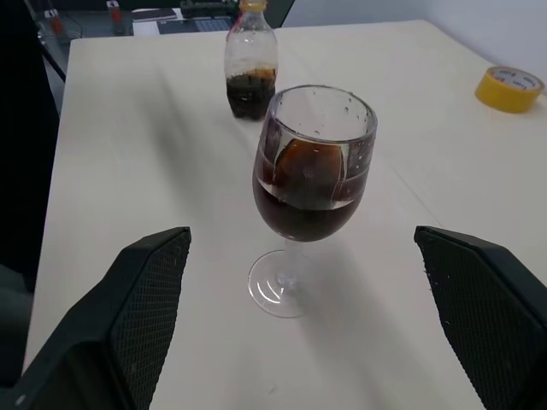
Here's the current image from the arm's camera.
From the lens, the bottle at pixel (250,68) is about 40.7 cm away.
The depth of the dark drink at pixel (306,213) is 18.7 cm.
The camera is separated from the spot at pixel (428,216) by 36.9 cm.
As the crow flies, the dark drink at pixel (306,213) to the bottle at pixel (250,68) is 28.1 cm.
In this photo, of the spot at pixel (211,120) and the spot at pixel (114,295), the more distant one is the spot at pixel (211,120).
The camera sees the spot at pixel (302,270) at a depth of 31.2 cm.
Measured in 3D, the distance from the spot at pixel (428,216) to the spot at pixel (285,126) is 26.4 cm.
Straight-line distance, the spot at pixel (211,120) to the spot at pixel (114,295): 42.4 cm.
